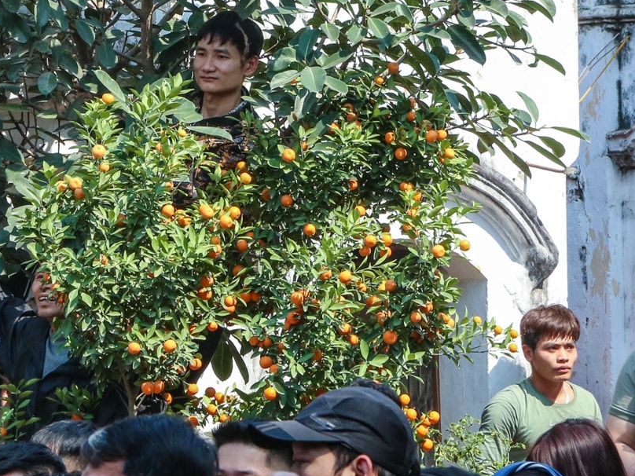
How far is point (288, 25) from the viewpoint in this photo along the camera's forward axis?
1348 centimetres

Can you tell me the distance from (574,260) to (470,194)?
20.9 feet

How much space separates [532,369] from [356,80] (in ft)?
4.98

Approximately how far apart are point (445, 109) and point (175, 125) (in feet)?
4.34

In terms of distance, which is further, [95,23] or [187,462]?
[95,23]

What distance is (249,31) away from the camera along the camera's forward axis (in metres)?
12.5

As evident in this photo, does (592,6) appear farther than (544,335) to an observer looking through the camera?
Yes

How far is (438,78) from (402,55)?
0.58ft

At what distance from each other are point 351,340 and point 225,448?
3206 millimetres

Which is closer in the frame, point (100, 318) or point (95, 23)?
point (100, 318)

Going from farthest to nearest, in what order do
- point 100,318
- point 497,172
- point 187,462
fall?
point 497,172, point 100,318, point 187,462

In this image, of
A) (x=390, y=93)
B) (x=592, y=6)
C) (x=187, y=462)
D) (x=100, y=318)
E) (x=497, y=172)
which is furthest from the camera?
(x=592, y=6)

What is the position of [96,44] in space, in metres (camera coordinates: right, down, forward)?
(-0.91, -0.80, 13.43)

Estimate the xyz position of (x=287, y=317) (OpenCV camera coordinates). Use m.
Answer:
(-0.10, 0.27, 11.17)

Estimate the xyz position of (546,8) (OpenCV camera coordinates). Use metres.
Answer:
(0.92, -0.93, 13.15)

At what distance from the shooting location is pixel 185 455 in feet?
24.5

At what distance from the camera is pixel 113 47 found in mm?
13786

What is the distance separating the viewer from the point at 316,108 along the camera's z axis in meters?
12.3

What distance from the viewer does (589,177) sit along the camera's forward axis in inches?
924

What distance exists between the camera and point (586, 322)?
23134 millimetres

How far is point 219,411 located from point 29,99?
2941 millimetres

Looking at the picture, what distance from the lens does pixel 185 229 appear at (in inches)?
432

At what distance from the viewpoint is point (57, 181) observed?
11.3m
